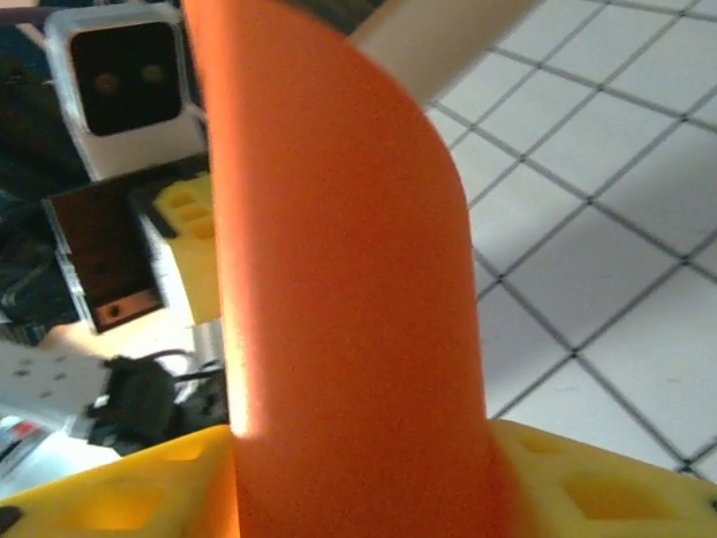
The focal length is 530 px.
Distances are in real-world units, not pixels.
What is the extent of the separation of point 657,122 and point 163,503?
504mm

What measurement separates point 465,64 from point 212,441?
0.70 metres

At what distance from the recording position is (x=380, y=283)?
0.261 ft

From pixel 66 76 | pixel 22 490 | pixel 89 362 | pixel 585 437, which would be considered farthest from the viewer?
pixel 22 490

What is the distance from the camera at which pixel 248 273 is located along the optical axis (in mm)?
81

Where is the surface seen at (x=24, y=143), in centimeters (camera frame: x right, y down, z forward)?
(-16.3, -6.1, 25.2)

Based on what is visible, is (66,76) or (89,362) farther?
(89,362)

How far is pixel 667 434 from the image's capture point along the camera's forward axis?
12.79 inches

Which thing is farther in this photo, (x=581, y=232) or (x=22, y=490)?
(x=22, y=490)

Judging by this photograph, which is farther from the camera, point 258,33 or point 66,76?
point 66,76

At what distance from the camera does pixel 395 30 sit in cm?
70.7

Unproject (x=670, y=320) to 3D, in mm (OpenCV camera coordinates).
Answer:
(209, 34, 360)

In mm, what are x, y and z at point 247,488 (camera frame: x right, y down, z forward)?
(-17, 33, 80)

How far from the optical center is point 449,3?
71.2 cm

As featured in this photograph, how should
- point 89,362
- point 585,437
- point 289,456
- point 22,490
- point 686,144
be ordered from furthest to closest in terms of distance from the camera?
point 22,490 > point 89,362 > point 686,144 > point 585,437 > point 289,456

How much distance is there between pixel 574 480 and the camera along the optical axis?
0.07m

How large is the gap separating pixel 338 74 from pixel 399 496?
6.4cm

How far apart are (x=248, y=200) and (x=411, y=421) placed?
0.135 ft

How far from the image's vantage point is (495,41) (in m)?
0.68

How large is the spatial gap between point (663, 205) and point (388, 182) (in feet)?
1.31

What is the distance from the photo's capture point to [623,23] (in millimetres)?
548

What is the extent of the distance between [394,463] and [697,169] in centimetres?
42.9

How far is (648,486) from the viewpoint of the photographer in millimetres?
70
